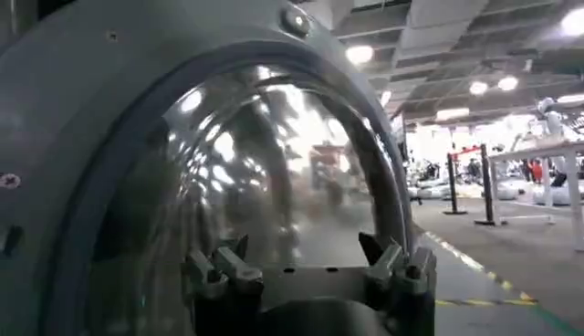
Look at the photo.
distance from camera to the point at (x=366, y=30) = 6.27 m
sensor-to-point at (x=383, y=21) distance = 6.19 m
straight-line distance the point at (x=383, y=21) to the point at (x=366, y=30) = 0.38 m
